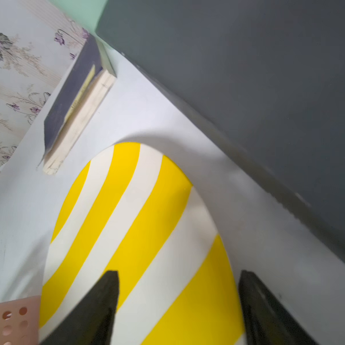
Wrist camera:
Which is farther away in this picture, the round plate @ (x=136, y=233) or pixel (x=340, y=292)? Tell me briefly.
The round plate @ (x=136, y=233), I'd say.
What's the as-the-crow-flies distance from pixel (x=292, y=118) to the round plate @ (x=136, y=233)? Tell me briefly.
Estimated: 5.2 inches.
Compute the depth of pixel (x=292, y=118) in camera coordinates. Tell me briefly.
Roughly 2.9 inches from the viewpoint.
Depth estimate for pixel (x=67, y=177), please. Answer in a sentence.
I'd say 10.9 inches.
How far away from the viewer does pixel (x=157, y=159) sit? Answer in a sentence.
It's 6.0 inches away.
